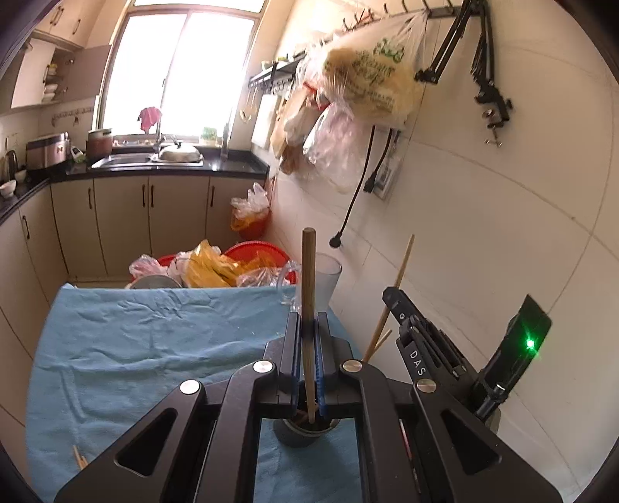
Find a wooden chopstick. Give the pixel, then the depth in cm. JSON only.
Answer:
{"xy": [307, 278], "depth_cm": 10.8}

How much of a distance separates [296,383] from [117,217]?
151.0cm

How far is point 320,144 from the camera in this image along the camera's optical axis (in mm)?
593

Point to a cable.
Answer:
(354, 197)

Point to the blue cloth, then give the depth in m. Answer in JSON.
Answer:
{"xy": [134, 349], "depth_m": 0.328}

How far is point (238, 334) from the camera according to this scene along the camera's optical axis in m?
0.449

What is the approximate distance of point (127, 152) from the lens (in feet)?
4.092

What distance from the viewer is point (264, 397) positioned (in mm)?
67

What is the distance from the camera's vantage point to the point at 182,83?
1.238 metres

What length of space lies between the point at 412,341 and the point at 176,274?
0.833 m

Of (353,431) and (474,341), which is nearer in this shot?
(353,431)

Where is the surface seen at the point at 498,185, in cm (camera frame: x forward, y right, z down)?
(31.1, 34.3, -13.1)

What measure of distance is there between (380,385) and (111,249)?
164.9 cm

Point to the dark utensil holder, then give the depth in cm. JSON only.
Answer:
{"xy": [300, 434], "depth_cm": 23.6}

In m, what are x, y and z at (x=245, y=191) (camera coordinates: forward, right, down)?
(1.344, -0.371, -0.395)

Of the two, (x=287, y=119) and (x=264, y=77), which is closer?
(x=287, y=119)

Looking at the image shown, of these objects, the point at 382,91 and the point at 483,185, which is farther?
the point at 382,91

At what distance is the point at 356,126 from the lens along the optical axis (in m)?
0.572

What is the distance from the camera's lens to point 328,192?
2.604 feet

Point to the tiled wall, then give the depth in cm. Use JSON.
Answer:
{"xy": [484, 240], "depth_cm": 34.9}

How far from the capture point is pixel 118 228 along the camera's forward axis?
1.091 metres

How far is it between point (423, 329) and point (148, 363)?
0.420m
